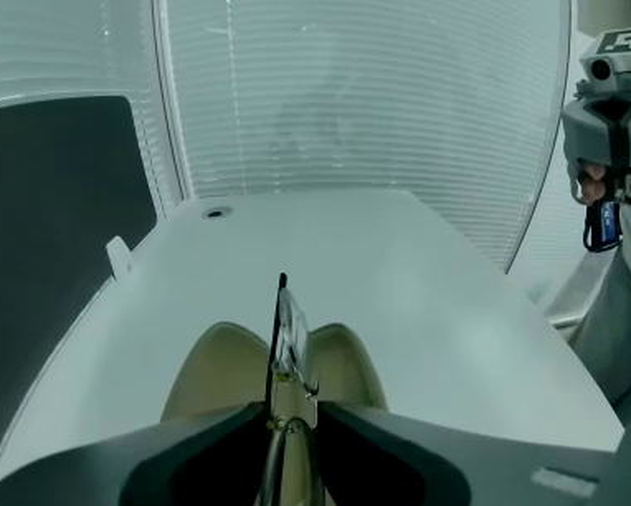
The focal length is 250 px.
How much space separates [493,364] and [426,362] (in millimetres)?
72

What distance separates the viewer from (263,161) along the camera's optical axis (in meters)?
0.632

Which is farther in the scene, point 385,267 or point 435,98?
point 435,98

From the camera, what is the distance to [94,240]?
0.257m

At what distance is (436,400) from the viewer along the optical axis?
0.175 meters

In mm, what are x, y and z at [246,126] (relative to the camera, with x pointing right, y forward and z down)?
(-166, 586, -321)

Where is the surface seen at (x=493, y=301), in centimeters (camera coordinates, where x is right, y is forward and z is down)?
(23.0, 28.4, 5.7)

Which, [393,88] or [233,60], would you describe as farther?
[393,88]

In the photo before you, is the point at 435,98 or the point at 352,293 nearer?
the point at 352,293

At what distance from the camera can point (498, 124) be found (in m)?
0.623

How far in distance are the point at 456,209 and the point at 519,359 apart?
0.641m

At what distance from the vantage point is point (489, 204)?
0.750 m

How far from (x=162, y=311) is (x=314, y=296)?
18.1 cm

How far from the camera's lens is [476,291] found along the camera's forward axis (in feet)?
0.985

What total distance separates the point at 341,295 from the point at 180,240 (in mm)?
301

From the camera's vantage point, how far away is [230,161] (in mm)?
623

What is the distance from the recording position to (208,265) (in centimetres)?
33.9
